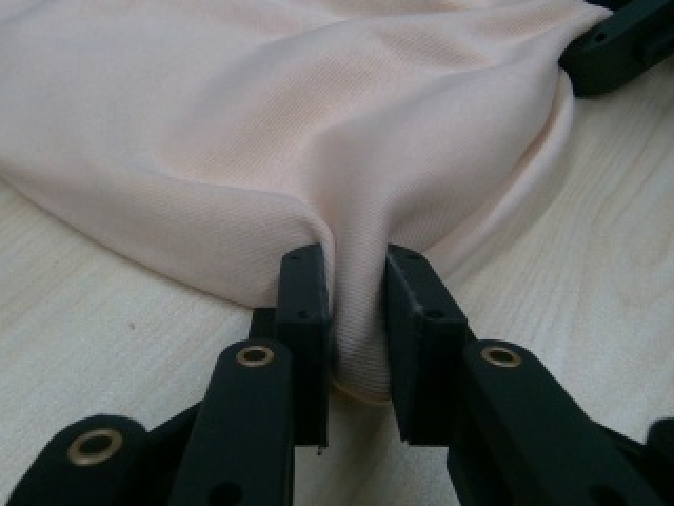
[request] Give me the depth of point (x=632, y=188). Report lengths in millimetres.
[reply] 141 mm
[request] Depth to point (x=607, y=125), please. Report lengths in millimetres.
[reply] 156 mm
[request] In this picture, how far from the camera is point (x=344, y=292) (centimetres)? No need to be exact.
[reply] 9 cm
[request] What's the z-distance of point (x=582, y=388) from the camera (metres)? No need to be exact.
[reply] 0.11 m
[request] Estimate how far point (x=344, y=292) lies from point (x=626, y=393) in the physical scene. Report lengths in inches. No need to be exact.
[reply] 3 in
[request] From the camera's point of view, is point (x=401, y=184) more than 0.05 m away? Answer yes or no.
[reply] Yes
